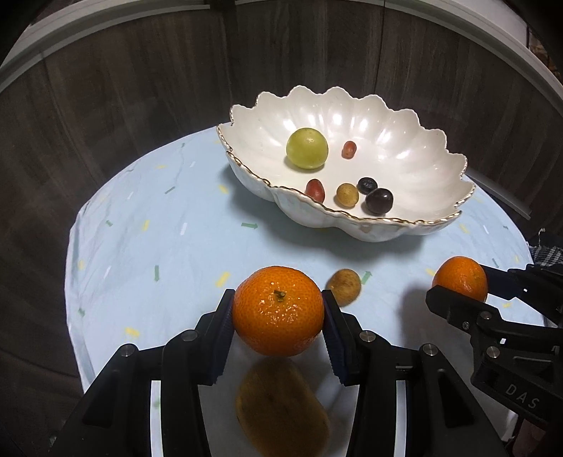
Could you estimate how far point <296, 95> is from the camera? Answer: About 28.7 cm
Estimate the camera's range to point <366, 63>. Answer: About 34.2 cm
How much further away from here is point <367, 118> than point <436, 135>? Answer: About 6.8 cm
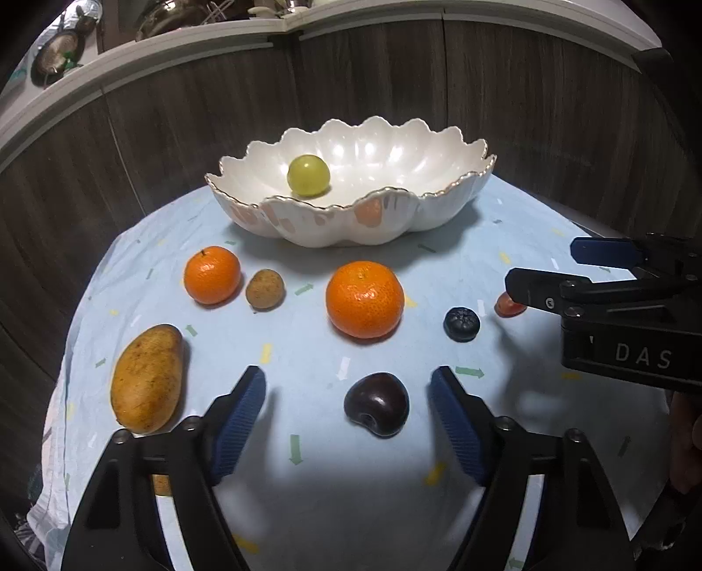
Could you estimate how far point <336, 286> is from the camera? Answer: About 14.5 cm
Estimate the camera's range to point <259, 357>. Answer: About 15.3 cm
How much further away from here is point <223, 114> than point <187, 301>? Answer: About 22.6 cm
